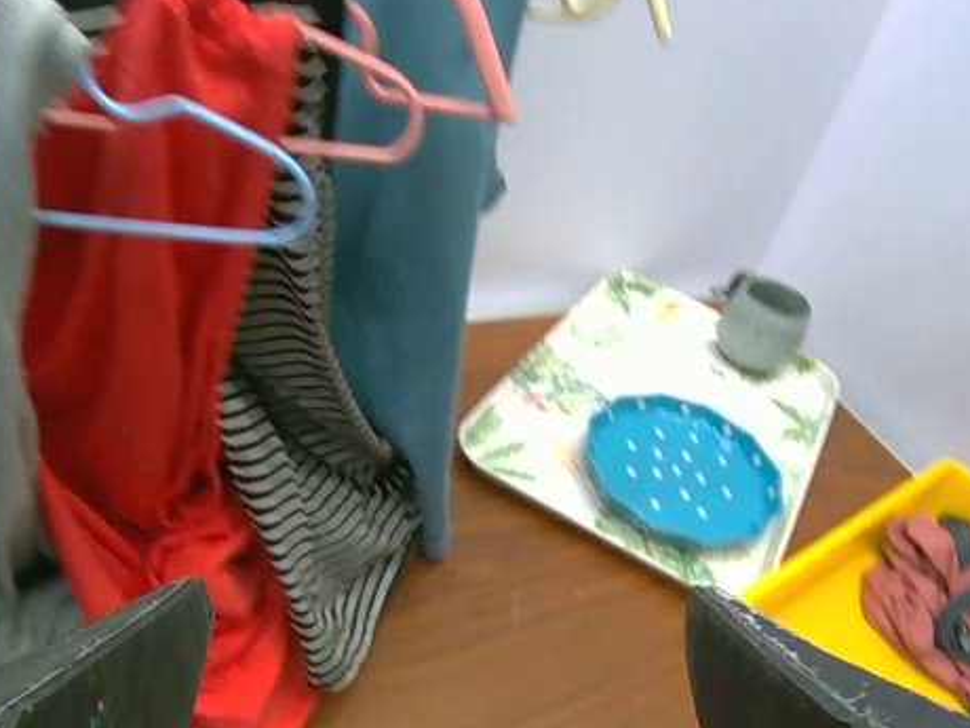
What's the range from the camera to the yellow bin?
[A] 72.6 centimeters
[B] 16.2 centimeters
[C] 7.7 centimeters
[D] 34.3 centimeters
[A] 72.6 centimeters

How wide do my fingers need to spread to hold the grey cup?
[A] 4.1 centimeters
[B] 6.2 centimeters
[C] 9.5 centimeters
[C] 9.5 centimeters

